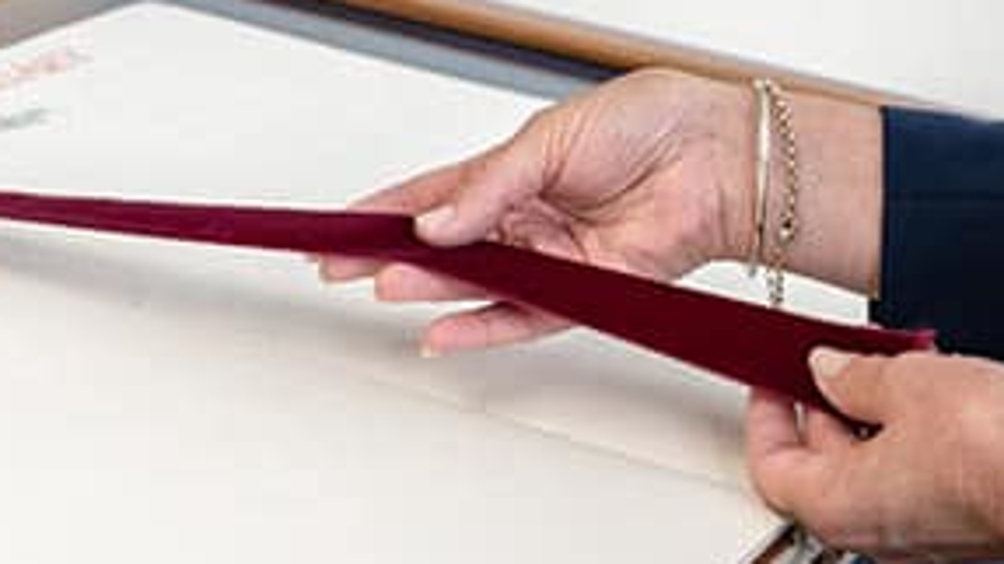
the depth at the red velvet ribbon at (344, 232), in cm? 146 centimeters.
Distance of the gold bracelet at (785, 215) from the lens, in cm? 154 centimeters.
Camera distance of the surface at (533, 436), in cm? 139 centimeters.
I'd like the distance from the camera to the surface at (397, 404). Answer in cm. 141 centimeters.
